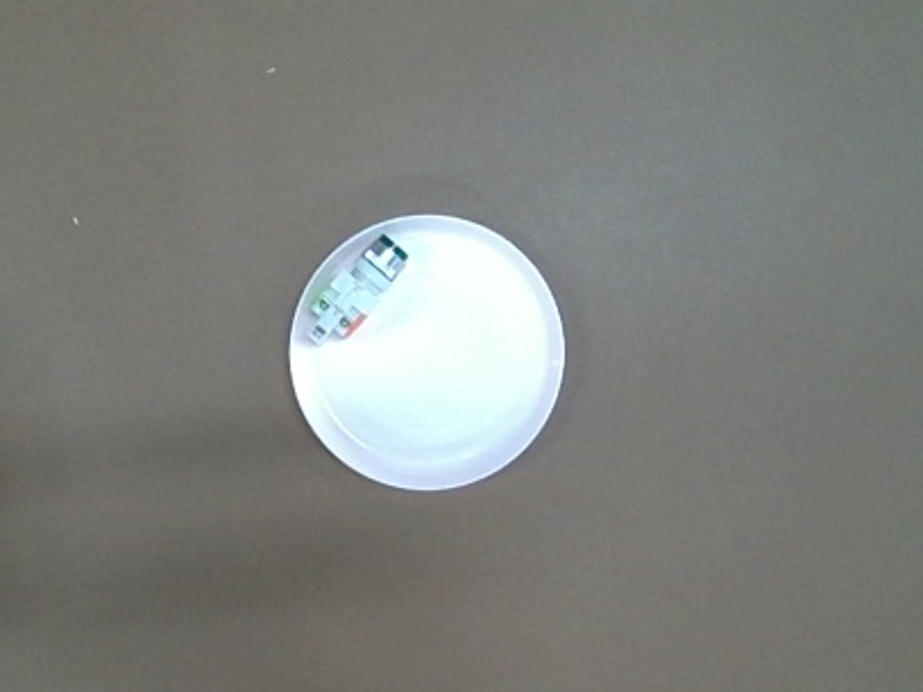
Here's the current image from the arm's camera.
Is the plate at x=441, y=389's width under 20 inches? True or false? True.
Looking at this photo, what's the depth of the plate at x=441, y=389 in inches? 23.9 inches.
